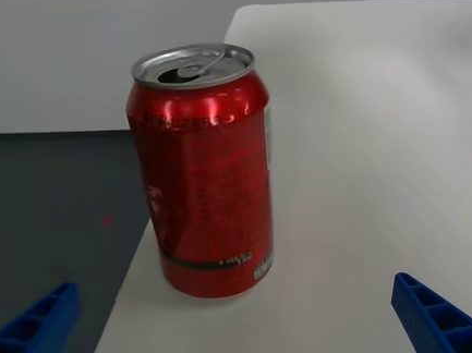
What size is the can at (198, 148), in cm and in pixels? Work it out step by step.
True size: about 13.2 cm
Endpoints: (195, 45), (204, 296)
Size in the image = sqrt((204 - 195)^2 + (296 - 45)^2) = 251 px
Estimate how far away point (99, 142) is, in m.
2.195
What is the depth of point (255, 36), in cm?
67.3
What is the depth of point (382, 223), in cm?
28.4
